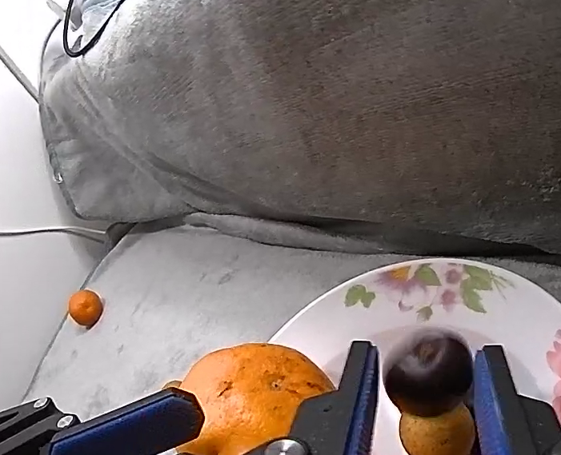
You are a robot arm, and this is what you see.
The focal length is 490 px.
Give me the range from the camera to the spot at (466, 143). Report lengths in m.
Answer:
The camera is 0.171 m from the spot at (466, 143).
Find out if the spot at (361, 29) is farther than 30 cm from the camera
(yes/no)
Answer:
no
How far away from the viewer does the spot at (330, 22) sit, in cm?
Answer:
16.4 cm.
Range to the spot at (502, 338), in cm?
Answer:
Approximately 16.9 cm.
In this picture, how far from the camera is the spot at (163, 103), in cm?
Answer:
About 28.5 cm from the camera.
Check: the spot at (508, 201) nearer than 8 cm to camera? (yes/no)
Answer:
no
